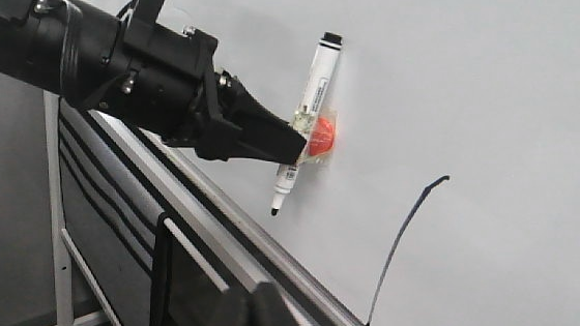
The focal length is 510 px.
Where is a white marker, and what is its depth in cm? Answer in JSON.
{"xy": [327, 52], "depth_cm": 34.4}
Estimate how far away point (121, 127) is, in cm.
70.8
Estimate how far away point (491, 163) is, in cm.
26.9
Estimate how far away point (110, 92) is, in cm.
28.8
